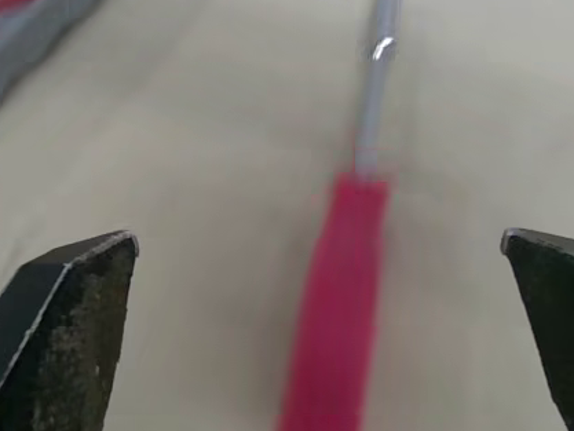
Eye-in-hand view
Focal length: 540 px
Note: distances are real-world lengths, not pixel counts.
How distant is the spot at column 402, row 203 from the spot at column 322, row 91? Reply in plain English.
~0.047m
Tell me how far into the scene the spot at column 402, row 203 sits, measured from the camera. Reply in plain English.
The spot at column 402, row 203 sits about 0.154m away.
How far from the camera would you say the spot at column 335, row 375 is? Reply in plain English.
Looks like 0.127m.
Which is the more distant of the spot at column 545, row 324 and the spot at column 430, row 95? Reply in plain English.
It's the spot at column 430, row 95.
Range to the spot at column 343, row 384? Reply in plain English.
It's 0.126m away.
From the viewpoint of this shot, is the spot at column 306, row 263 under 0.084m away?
nope
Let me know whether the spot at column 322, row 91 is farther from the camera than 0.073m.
yep
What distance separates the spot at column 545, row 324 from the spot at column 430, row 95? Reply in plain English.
Roughly 0.104m in a straight line.
